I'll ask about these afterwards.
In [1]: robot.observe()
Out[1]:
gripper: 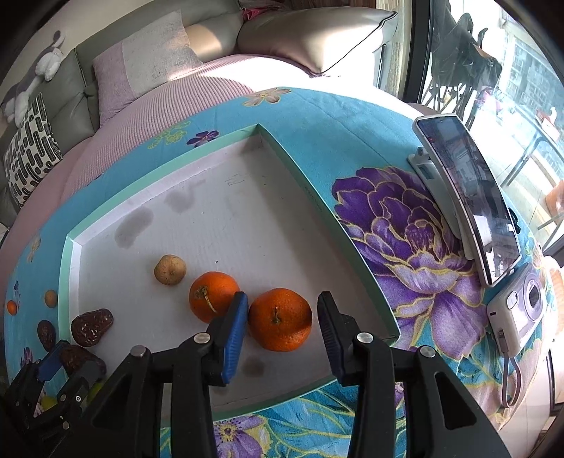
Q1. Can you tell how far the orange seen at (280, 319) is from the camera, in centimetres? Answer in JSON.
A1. {"value_cm": 11.3}

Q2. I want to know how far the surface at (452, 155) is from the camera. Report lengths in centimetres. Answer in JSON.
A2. {"value_cm": 13.3}

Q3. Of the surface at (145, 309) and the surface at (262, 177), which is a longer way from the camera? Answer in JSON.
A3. {"value": "surface at (262, 177)"}

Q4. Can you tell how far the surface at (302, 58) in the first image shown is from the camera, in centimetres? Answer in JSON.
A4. {"value_cm": 37.0}

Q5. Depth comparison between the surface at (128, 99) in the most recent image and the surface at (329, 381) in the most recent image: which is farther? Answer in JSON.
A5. {"value": "surface at (128, 99) in the most recent image"}

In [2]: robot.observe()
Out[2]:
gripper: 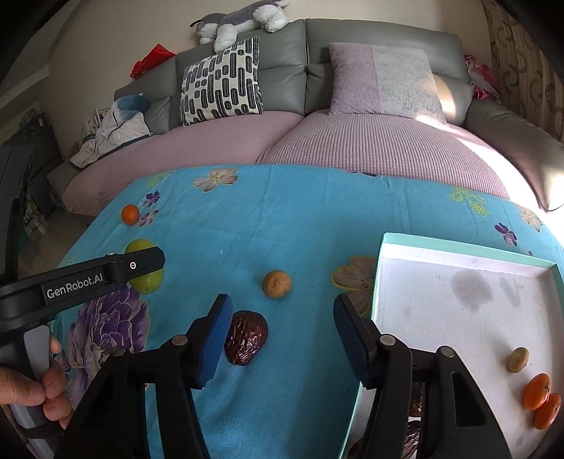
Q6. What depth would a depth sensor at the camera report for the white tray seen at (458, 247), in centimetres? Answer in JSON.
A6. {"value_cm": 16.1}

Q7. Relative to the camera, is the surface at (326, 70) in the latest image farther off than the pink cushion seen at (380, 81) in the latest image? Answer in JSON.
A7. {"value": true}

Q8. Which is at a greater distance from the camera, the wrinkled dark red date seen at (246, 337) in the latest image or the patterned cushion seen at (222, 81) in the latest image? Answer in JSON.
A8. {"value": "patterned cushion"}

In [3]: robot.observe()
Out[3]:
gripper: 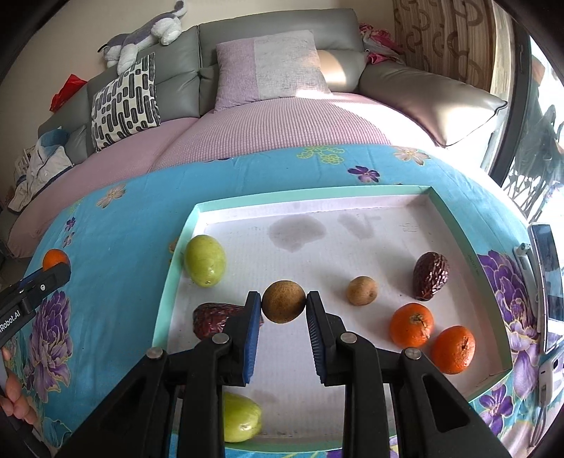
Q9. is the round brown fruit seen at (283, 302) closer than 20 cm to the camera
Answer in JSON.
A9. {"value": true}

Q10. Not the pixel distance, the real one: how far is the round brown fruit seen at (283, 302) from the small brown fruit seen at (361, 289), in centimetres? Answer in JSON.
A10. {"value_cm": 7.5}

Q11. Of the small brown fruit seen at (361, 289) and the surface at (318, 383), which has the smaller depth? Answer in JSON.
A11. {"value": "surface at (318, 383)"}

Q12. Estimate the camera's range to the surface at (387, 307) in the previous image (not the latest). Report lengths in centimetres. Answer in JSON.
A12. {"value_cm": 16.4}

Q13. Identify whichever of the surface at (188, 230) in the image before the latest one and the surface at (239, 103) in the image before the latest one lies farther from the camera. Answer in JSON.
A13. {"value": "surface at (239, 103) in the image before the latest one"}

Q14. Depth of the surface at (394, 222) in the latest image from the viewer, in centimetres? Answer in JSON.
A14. {"value_cm": 22.4}

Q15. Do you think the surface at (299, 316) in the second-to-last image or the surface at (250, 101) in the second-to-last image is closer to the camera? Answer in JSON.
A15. {"value": "surface at (299, 316) in the second-to-last image"}

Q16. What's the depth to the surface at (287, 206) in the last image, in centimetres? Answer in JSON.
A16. {"value_cm": 24.2}

